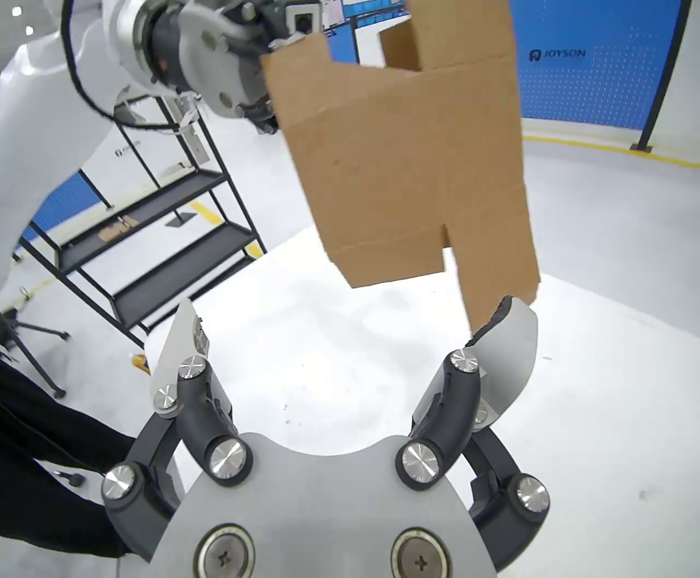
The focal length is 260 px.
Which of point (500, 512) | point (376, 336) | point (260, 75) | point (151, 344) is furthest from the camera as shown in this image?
point (151, 344)

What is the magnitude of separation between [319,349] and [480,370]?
0.364m

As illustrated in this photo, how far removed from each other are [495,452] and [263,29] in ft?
0.780

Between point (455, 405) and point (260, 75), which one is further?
point (260, 75)

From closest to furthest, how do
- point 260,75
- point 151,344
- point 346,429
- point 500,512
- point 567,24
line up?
point 500,512 → point 260,75 → point 346,429 → point 151,344 → point 567,24

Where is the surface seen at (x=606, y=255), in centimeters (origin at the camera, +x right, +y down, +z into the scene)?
(137.6, -12.2, 120.6)

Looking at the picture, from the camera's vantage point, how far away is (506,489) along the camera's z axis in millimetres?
64

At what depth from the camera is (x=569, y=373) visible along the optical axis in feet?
0.994

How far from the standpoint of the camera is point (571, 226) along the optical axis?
1.407m

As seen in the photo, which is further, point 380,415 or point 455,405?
point 380,415

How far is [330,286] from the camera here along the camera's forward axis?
52.4cm

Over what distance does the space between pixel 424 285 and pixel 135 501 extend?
1.492 ft

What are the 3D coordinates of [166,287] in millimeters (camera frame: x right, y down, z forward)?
(-787, 36, 1232)

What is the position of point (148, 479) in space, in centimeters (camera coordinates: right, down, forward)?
(-5.0, 5.4, 6.8)

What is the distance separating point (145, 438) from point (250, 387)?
35.5 centimetres

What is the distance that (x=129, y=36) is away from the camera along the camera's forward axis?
0.182 meters

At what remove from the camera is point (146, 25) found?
18.0 cm

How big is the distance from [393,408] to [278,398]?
164 mm

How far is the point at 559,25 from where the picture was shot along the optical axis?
5.420 ft

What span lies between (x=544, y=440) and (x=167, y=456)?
35.6 centimetres

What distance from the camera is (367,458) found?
0.059 m

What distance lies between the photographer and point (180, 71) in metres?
0.193

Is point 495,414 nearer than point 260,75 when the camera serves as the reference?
Yes
